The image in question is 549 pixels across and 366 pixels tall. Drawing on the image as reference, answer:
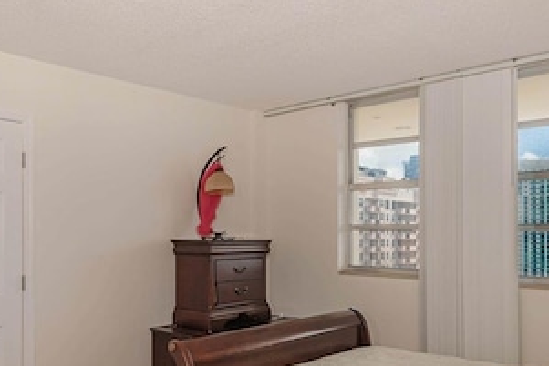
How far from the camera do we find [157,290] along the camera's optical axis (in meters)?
4.13

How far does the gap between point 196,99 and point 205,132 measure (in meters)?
0.28

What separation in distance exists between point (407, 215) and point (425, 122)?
733 mm

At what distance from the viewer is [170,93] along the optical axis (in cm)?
435

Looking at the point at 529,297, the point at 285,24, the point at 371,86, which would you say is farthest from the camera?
the point at 371,86

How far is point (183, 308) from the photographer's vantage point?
4049 millimetres

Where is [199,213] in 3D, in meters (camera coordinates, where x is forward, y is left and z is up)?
(4.39, 0.61, -0.25)

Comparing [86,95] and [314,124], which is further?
[314,124]

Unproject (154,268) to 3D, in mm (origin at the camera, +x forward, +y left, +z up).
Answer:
(4119, 922, -655)

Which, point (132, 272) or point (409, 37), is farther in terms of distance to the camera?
point (132, 272)

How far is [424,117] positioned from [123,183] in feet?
7.20

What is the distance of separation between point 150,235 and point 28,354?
1.21 m

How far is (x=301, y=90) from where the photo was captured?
4.36 m

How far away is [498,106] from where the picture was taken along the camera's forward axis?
3705 mm

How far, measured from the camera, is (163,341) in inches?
155

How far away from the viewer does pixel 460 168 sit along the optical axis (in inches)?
151

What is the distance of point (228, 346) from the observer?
2436 millimetres

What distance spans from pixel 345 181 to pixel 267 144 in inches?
33.4

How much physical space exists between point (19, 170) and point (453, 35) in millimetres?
2681

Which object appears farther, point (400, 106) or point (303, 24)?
point (400, 106)

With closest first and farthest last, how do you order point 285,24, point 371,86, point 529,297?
point 285,24, point 529,297, point 371,86

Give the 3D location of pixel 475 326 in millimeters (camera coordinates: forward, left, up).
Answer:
(3681, -1302, -952)

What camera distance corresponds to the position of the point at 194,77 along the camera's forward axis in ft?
12.9
